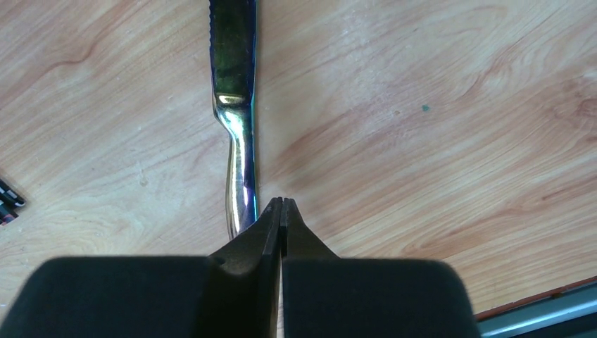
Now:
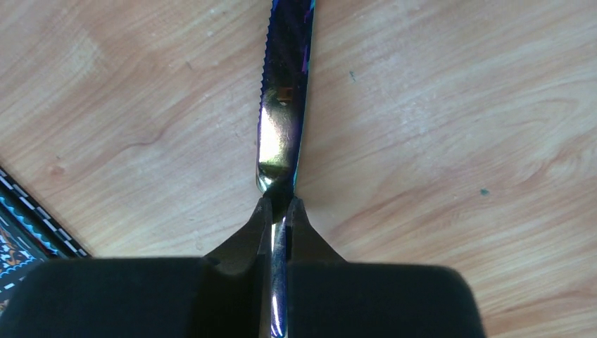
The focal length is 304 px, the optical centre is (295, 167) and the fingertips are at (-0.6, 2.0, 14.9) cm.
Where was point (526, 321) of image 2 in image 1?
[467, 243]
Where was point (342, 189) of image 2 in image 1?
[288, 108]
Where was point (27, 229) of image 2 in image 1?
out of view
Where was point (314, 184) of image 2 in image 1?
[261, 103]
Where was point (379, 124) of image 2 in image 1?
[321, 35]
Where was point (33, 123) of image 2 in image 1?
out of view
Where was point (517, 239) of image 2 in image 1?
[458, 157]
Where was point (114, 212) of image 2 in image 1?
[45, 145]
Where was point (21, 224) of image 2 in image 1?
out of view
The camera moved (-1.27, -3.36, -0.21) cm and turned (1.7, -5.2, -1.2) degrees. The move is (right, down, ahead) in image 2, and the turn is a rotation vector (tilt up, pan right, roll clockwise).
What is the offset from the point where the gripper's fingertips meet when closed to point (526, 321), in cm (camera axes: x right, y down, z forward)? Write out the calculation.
Same point in image 1: (467, 243)
Lens distortion: small
Corrected for the turn = (467, 243) rotated by (-1.7, 5.2, 1.2) degrees = (505, 262)
Disparity in y = 262 - 321 = -59 px
Pixels from centre = 262 - 167 = 95 px
Depth = (focal length * move down - pixels from centre * move ahead) / disparity = (304 * (-3.36) - 95 * (-0.21)) / (-59) = (-1021.44 - (-19.95)) / (-59) = -1001.49 / (-59) = 17.0 cm
Right of the camera ≈ 13.1 cm
Down from the camera ≈ 8.8 cm
Offset = (right, down, depth) - fingertips = (13.1, 8.8, 17.0) - (-0.6, 2.0, 14.9) = (13.7, 6.8, 2.1) cm
Would the fingertips close on that exact spot? no
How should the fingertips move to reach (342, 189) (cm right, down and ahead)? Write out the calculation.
Same point in image 1: (288, 108)
Lens distortion: small
Corrected for the turn = (288, 108) rotated by (-1.7, 5.2, 1.2) degrees = (317, 117)
Disparity in y = 117 - 189 = -72 px
Pixels from centre = 117 - 167 = -50 px
Depth = (focal length * move down - pixels from centre * move ahead) / disparity = (304 * (-3.36) - (-50) * (-0.21)) / (-72) = (-1021.44 - 10.5) / (-72) = -1031.94 / (-72) = 14.3 cm
Right of the camera = (x - centre x) * depth / focal length = (342 - 295) * 14.3 / 304 = 2.2 cm
Down from the camera = (y - centre y) * depth / focal length = (189 - 167) * 14.3 / 304 = 1.0 cm
Offset = (right, down, depth) - fingertips = (2.2, 1.0, 14.3) - (-0.6, 2.0, 14.9) = (2.8, -1.0, -0.6) cm
Would the fingertips close on that exact spot? maybe
